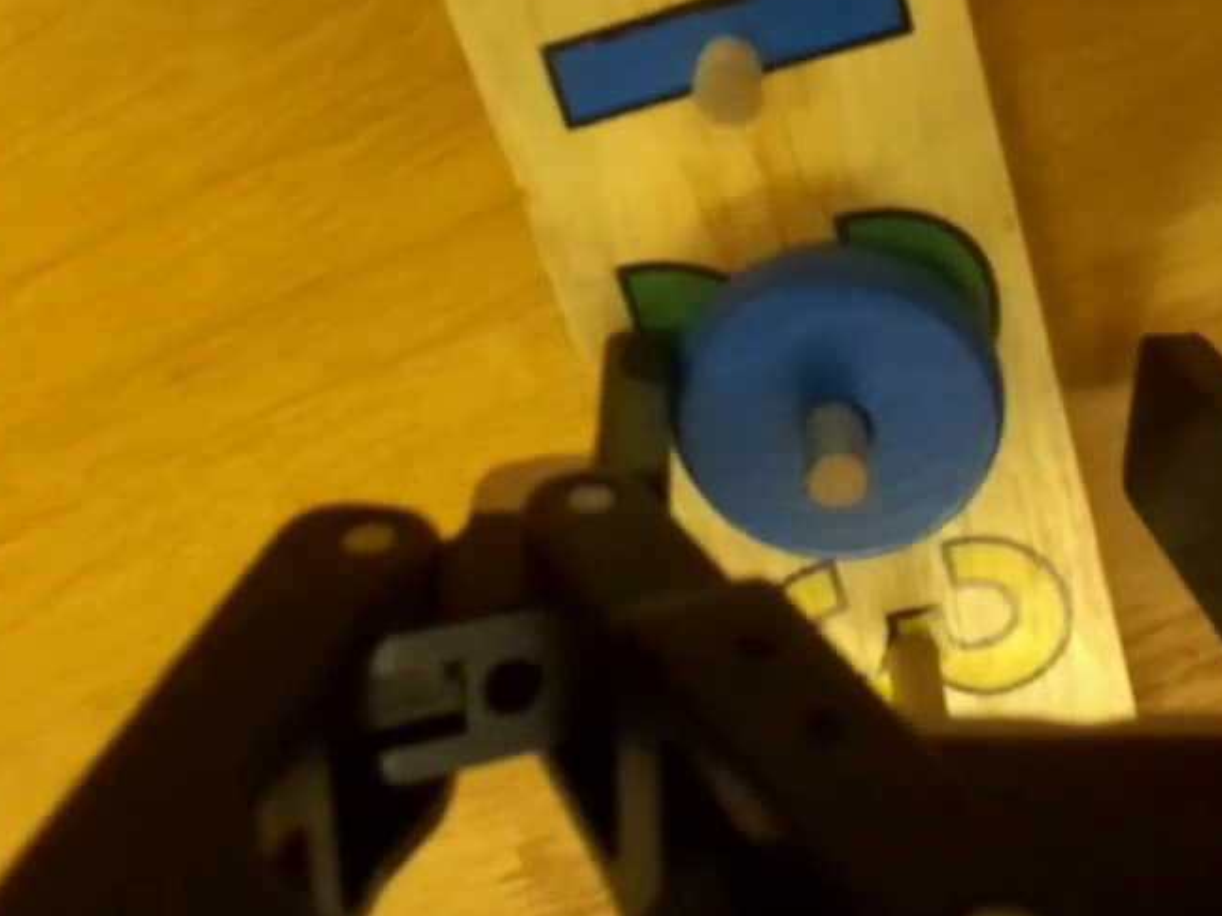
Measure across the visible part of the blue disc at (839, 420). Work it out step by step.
True span ≈ 3.8 cm
Edges: (839, 246), (839, 556)
Apparent span = 556 − 246 = 310 px
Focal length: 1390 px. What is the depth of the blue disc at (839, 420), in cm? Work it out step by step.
Distance from the camera = focal length × true span / apparent span = 1390 × 3.8 / 310 = 17.0 cm
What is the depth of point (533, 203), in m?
0.17
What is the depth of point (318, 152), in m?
0.17
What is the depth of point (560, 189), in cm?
16.7
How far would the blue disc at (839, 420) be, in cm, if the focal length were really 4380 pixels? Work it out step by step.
Distance from the camera = focal length × true span / apparent span = 4380 × 3.8 / 310 = 53.7 cm
